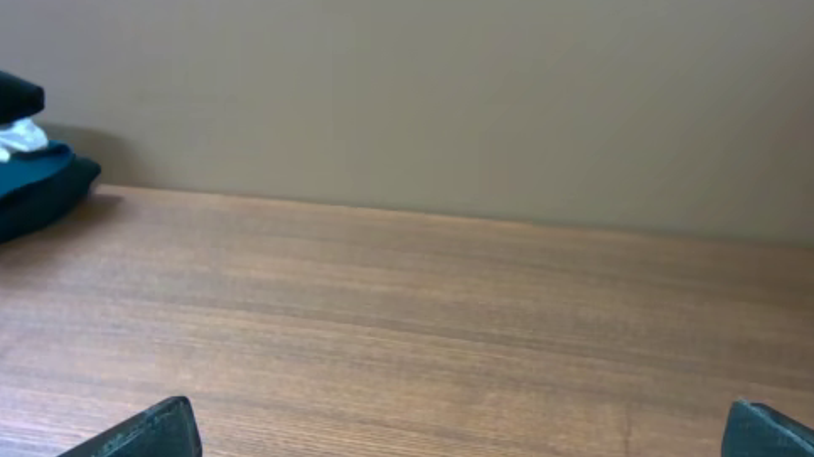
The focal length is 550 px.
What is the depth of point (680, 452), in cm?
33.4
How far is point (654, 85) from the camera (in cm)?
55.4
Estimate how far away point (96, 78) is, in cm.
62.4
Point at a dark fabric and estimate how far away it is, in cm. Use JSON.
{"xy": [34, 204], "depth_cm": 55.9}
